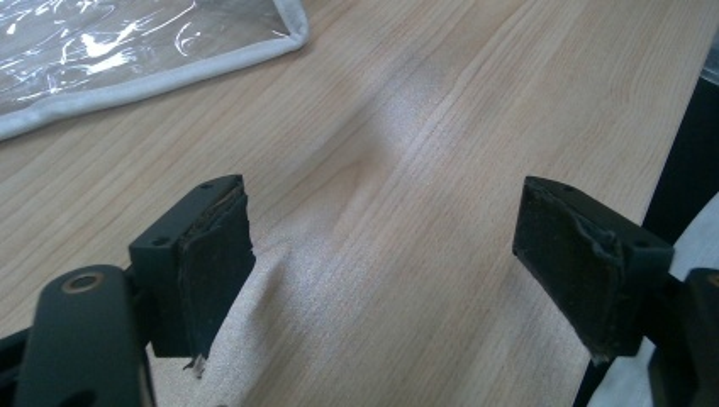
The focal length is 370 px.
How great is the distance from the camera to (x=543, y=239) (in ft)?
0.299

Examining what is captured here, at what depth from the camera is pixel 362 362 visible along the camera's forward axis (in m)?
0.113

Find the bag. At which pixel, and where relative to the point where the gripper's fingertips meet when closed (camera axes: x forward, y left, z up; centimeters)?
(128, 51), offset (5.1, 11.3, 7.0)

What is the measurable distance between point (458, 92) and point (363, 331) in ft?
0.356

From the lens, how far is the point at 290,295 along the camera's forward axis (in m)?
0.121

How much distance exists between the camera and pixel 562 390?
11.2 cm

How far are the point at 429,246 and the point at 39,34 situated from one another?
195 mm

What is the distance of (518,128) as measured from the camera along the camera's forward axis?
0.154 metres

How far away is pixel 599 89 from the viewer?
0.165 meters

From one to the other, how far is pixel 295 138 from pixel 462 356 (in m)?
0.100

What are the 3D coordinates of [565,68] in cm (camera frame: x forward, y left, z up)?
(17.0, -9.6, 6.3)

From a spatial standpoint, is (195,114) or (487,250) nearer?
(487,250)

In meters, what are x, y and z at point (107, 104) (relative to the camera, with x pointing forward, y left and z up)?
(0.147, 0.102, 0.040)

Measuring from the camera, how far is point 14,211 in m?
0.130

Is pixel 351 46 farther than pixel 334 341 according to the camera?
Yes

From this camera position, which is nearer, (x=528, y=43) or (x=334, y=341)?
(x=334, y=341)

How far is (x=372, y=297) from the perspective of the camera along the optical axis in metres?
0.122

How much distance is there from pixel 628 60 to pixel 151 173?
21.7cm
